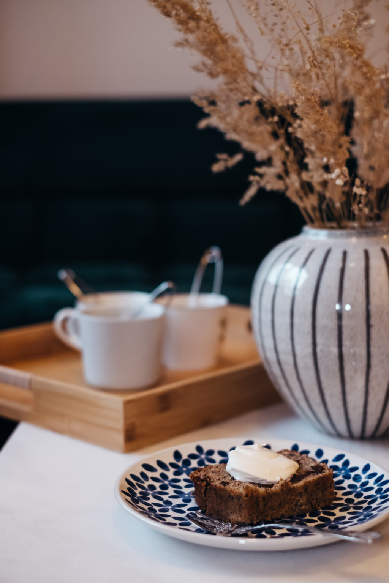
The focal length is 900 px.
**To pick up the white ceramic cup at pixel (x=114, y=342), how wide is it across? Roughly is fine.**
Maybe 11 centimeters.

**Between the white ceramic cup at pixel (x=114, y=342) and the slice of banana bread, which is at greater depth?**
The white ceramic cup is further.

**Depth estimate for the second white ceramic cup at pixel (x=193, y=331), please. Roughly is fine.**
92 centimeters or so.

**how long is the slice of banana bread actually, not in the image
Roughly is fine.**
close to 10 centimeters

